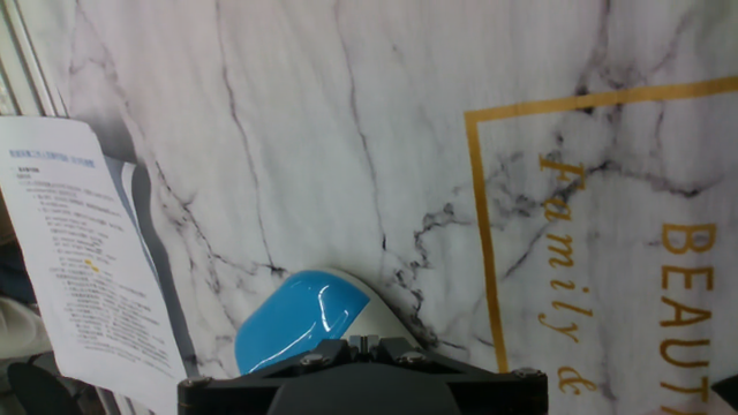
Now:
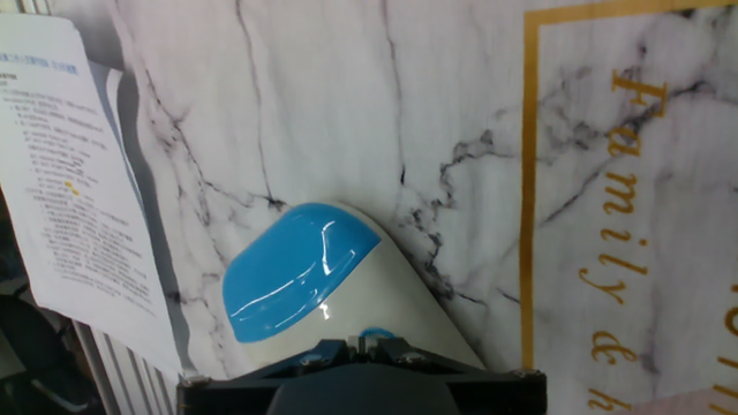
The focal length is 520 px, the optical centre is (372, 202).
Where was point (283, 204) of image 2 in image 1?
[283, 271]
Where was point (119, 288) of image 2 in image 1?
[139, 354]
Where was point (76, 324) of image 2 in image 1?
[99, 391]
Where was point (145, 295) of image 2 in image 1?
[164, 359]
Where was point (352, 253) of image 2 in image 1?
[346, 313]
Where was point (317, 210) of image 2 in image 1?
[313, 276]
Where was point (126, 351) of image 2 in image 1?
[147, 412]
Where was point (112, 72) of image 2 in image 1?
[126, 165]
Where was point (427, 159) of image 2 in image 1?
[402, 228]
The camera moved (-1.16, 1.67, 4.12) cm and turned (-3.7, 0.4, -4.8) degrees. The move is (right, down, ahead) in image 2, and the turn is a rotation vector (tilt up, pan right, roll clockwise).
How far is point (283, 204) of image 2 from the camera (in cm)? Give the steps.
Same point in image 1: (283, 271)
Lens distortion: small
Without the rotation = (283, 271) rotated by (3.7, -0.4, 4.8) degrees = (276, 229)
Parallax in y = 229 − 204 = 25 px
Pixels from centre = 229 − 202 = 27 px
Depth = (focal length × move down − pixels from centre × move ahead) ÷ parallax = (520 × 1.67 − 27 × 4.12) ÷ 25 = (868.4 − 111.24) ÷ 25 = 757.16 ÷ 25 = 30.3 cm
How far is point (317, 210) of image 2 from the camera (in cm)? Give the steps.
Same point in image 1: (313, 276)
Lens distortion: small
Without the rotation = (313, 276) rotated by (3.7, -0.4, 4.8) degrees = (305, 237)
Parallax in y = 237 − 210 = 27 px
Pixels from centre = 237 − 202 = 35 px
Depth = (focal length × move down − pixels from centre × move ahead) ÷ parallax = (520 × 1.67 − 35 × 4.12) ÷ 27 = (868.4 − 144.2) ÷ 27 = 724.2 ÷ 27 = 26.8 cm
